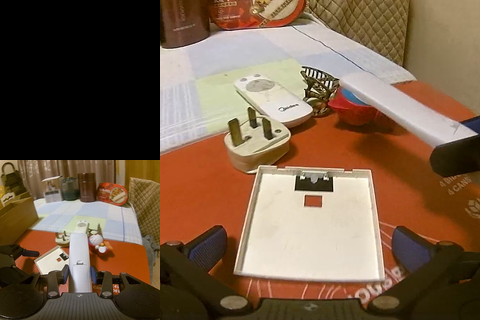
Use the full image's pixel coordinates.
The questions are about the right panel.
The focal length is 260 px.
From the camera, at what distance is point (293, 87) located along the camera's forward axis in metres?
0.30

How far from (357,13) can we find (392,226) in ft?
2.21

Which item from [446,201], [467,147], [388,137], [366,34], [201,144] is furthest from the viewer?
[366,34]

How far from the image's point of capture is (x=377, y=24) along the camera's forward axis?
0.71m

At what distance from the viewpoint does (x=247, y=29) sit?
486 mm

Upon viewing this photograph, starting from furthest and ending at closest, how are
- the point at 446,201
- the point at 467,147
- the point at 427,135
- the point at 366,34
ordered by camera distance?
the point at 366,34
the point at 446,201
the point at 427,135
the point at 467,147

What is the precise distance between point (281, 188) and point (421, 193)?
4.33 inches

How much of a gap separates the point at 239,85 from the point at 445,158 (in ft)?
0.76

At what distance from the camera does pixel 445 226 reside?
0.562ft

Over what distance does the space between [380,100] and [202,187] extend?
145 mm

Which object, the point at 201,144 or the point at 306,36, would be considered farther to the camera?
the point at 306,36

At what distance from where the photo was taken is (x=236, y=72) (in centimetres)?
33.0

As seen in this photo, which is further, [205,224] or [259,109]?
[259,109]

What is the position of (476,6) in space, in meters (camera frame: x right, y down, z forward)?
(0.481, -0.468, 0.581)

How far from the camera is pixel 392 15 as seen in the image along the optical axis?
2.345 ft

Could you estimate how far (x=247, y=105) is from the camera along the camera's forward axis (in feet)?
0.88

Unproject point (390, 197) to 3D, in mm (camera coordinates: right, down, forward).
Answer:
(53, 28, 191)

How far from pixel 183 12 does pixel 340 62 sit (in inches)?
12.55

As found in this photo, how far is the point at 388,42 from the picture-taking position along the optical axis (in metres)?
0.77

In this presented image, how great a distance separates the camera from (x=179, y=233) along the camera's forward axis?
6.13 inches

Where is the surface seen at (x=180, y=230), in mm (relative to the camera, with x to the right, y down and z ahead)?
(-97, 49, 157)

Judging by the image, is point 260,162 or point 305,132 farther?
point 305,132

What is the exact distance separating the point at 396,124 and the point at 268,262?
0.19 m
